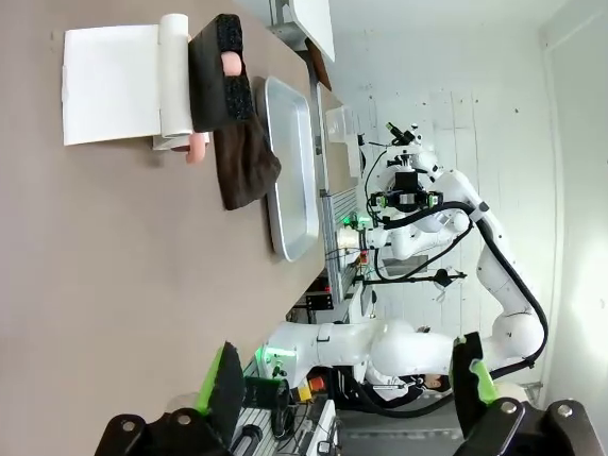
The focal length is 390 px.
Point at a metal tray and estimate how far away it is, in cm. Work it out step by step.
Position in the image: (281, 105)
Edges: (280, 81), (299, 256)
Apparent span = √((299 - 280)² + (256 - 81)²) = 176 px
True span ≈ 36.9 cm
Depth = focal length · true span / apparent span = 390 · 36.9 / 176 = 81.8 cm
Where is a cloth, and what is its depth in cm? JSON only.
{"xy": [248, 168], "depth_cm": 59.0}
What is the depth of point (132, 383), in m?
0.324
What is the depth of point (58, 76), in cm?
25.4
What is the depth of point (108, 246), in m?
0.317
